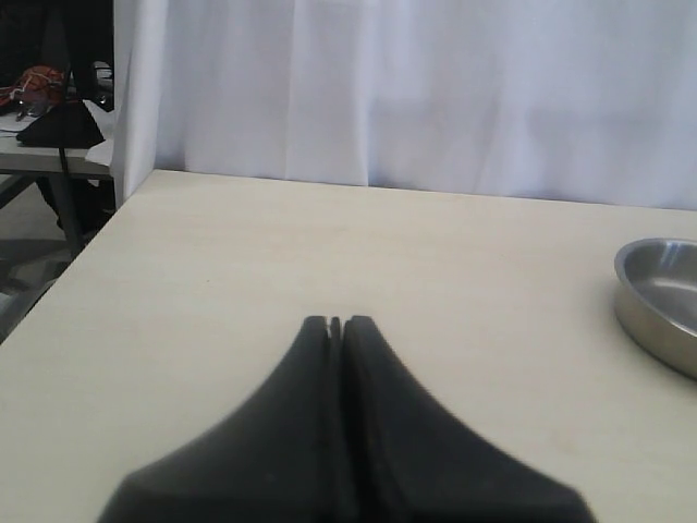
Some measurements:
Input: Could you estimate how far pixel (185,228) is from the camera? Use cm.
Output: The camera is 57.8cm from pixel (185,228).
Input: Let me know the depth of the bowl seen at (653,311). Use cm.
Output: Somewhere near 40.1cm.
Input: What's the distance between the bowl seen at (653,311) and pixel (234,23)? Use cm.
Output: approx 51.3cm
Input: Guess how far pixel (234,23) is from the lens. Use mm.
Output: Somewhere near 618mm.
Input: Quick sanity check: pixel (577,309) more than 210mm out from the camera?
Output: Yes
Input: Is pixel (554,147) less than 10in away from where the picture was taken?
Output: No
